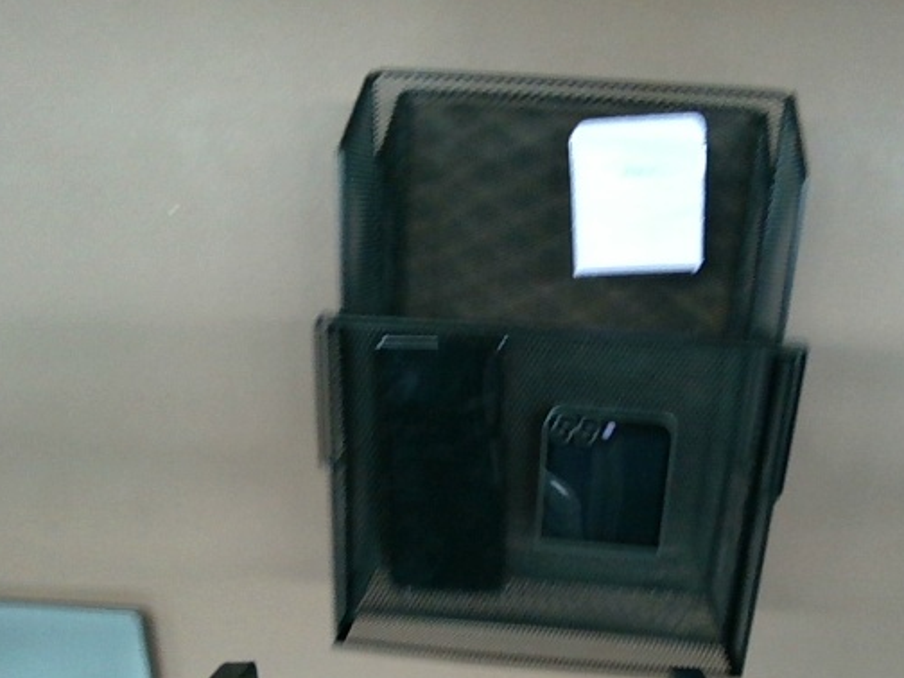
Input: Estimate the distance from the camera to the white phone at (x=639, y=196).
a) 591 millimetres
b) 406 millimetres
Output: b) 406 millimetres
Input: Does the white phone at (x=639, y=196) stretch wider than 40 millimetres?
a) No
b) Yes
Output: b) Yes
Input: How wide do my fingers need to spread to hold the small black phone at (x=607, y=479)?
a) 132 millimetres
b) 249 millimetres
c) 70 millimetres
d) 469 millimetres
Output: c) 70 millimetres
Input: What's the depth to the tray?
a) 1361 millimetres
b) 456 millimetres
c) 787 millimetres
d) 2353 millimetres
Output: b) 456 millimetres
